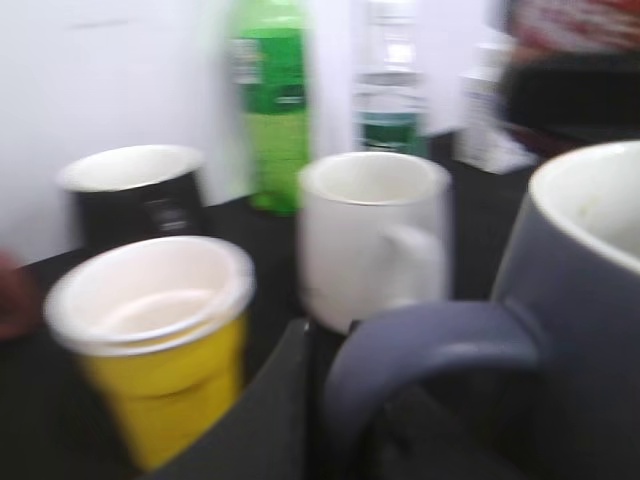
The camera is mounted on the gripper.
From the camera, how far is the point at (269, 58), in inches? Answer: Depth: 14.9 in.
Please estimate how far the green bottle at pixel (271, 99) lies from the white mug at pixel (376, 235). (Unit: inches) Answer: 7.4 in
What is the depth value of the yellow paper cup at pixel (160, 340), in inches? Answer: The camera is 6.8 in from the yellow paper cup at pixel (160, 340).
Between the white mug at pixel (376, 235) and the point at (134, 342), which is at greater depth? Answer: That would be the white mug at pixel (376, 235).
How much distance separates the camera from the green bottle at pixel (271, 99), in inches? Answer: 15.6 in, roughly.
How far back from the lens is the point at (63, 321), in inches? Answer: Around 7.0 in.
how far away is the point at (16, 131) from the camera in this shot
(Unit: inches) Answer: About 14.1 in.
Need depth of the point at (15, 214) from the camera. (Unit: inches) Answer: Estimated at 14.8 in.
